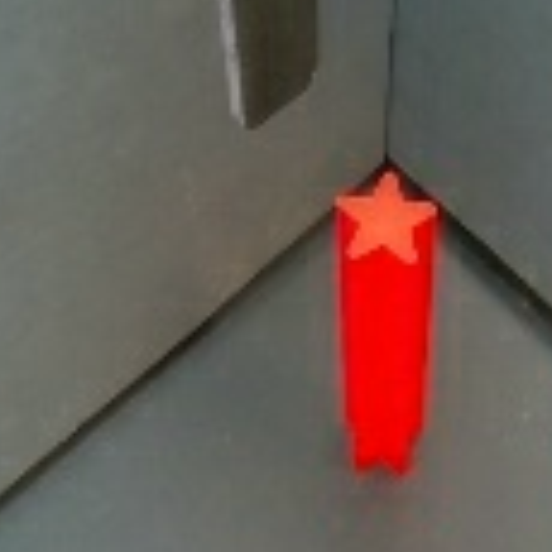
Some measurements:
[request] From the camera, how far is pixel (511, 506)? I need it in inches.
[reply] 12.1
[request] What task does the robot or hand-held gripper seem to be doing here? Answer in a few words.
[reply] Picking up a red star-shaped block
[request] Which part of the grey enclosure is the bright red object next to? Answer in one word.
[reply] Corner
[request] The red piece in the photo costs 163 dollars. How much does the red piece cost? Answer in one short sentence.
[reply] The red piece costs 163 dollars.
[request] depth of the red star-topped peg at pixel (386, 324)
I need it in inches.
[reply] 10.6
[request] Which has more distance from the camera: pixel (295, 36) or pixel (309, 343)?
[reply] pixel (309, 343)
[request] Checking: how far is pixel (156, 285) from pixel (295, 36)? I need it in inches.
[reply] 9.1
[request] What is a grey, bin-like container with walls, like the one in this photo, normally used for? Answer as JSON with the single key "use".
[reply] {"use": "holding objects"}
